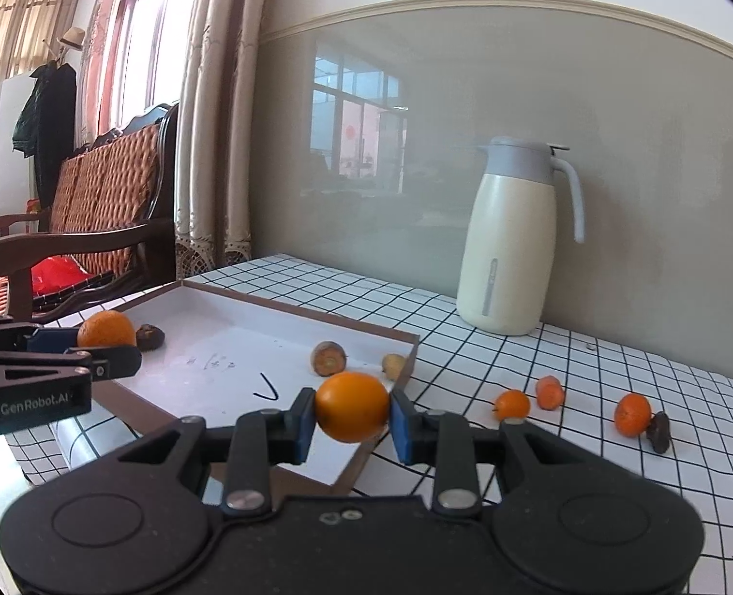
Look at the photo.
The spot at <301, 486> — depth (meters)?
It's roughly 0.17 m from the lens.
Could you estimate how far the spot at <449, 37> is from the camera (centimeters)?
It's roughly 52 cm from the lens.
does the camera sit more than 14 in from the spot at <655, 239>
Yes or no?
Yes
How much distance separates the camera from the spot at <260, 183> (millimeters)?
It's about 831 mm away.
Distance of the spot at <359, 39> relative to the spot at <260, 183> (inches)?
Around 17 in.
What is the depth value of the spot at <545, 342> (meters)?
0.48 m.
